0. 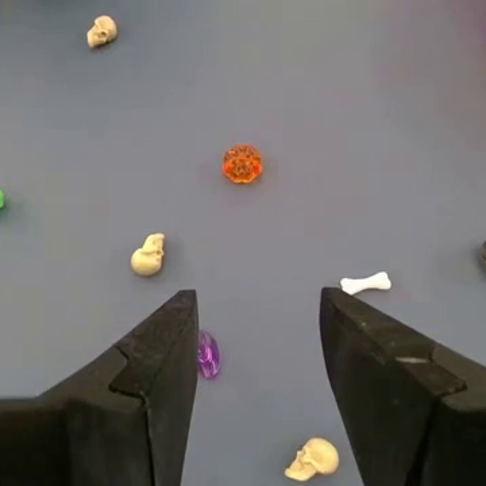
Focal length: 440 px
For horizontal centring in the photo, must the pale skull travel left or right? Left
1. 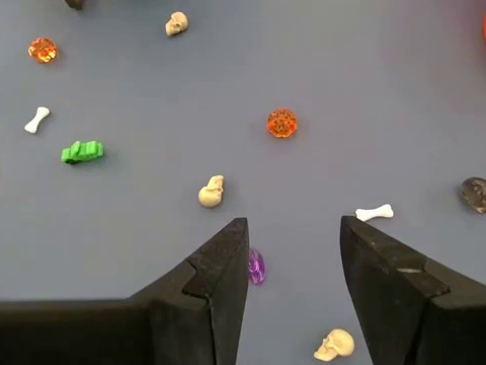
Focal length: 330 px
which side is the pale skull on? Right
